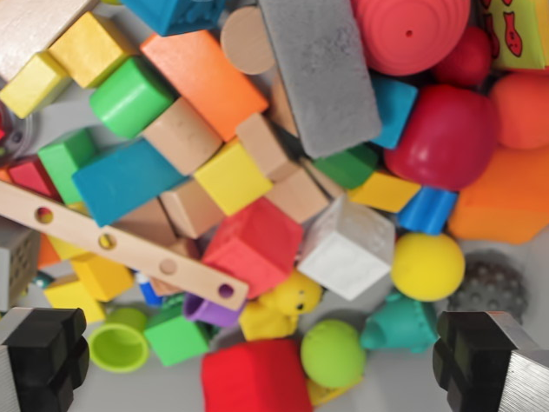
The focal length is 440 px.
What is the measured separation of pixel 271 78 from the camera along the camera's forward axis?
34.0cm

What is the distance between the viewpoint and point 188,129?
326mm

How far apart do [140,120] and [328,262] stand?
17.7 cm

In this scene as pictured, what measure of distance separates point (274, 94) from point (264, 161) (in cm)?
5.7

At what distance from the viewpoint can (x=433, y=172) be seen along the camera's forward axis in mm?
305

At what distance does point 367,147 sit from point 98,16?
0.212 meters

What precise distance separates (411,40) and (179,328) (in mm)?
299

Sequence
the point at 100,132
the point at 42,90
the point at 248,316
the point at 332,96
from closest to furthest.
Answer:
the point at 332,96 → the point at 42,90 → the point at 100,132 → the point at 248,316

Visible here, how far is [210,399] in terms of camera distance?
0.390m

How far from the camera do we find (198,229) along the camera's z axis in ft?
1.221

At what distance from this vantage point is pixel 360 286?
0.351 meters

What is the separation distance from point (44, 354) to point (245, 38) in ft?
0.817

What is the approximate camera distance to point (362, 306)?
0.427 metres

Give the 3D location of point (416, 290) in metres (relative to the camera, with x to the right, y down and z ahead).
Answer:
(0.117, 0.070, 0.361)

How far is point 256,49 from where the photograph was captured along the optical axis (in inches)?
11.67

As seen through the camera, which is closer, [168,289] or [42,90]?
[42,90]

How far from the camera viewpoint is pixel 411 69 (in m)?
0.287

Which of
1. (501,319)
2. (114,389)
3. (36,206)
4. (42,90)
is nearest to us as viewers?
(501,319)

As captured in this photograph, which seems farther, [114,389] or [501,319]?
[114,389]

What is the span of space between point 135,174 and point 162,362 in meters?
0.216

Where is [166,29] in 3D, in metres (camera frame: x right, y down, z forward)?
(-0.063, -0.104, 0.261)

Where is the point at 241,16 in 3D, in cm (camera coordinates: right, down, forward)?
(-2.1, -12.4, 28.8)
